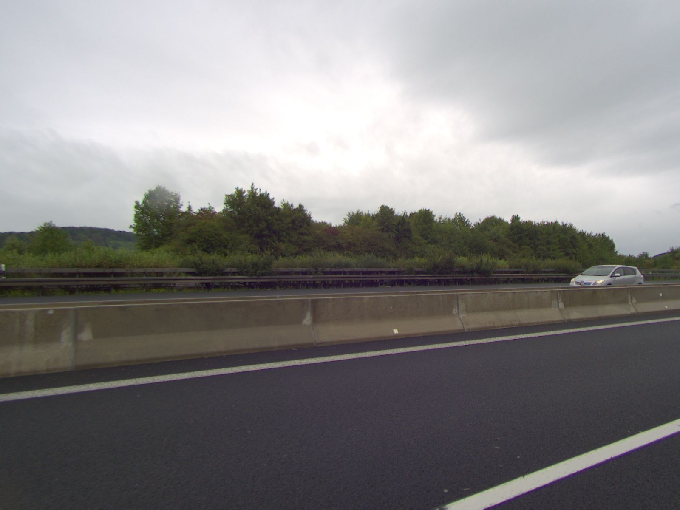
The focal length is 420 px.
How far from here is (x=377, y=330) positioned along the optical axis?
800 cm

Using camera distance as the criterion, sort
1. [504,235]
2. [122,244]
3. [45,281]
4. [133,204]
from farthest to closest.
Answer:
[504,235]
[133,204]
[122,244]
[45,281]

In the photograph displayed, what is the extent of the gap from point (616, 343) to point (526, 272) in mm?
27196

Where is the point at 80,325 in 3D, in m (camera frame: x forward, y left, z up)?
(5.98, 3.57, -0.93)

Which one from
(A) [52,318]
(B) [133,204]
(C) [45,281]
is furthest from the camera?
(B) [133,204]

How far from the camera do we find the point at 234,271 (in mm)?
22715

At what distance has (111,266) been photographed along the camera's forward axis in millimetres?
19894

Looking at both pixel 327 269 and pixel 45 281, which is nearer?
pixel 45 281

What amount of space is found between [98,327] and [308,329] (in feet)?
10.3

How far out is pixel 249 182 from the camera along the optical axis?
51.2 meters

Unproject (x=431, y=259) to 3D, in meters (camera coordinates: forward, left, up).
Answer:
(28.10, -6.21, -0.32)

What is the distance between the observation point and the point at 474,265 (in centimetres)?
3019

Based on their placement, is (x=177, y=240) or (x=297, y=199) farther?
(x=297, y=199)

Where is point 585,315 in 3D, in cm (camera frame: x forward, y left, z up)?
(1092, -663, -157)

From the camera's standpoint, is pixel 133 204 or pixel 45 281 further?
pixel 133 204

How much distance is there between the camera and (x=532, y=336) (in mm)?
8007

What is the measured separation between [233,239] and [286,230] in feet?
22.5

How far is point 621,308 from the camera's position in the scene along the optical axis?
39.0 feet

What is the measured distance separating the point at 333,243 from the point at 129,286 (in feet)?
108

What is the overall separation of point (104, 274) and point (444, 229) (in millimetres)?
56752

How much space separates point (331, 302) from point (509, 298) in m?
4.82

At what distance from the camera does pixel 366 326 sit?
7.92 m

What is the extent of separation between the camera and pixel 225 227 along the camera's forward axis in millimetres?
49427
